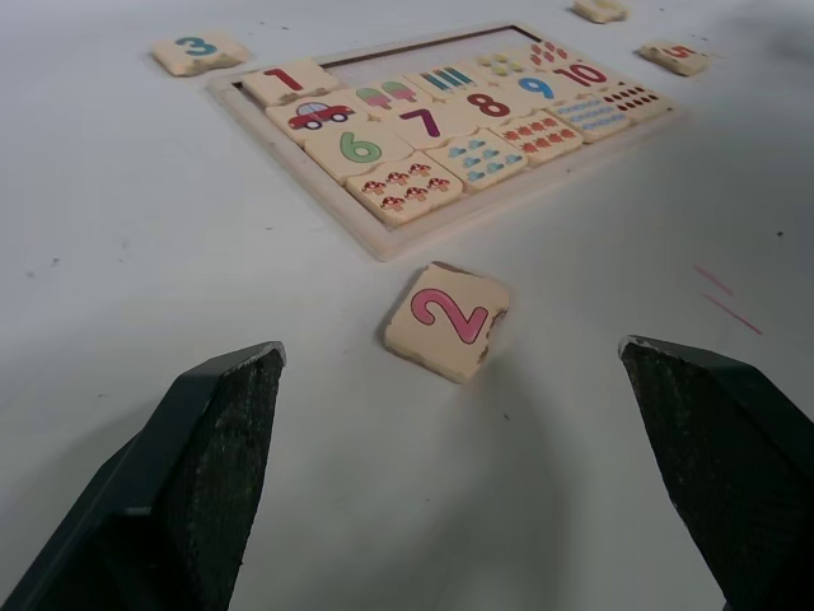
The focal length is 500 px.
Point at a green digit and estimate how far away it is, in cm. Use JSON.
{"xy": [349, 147], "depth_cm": 19.1}
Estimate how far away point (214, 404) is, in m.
0.070
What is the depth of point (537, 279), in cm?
16.5
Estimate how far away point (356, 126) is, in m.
0.201
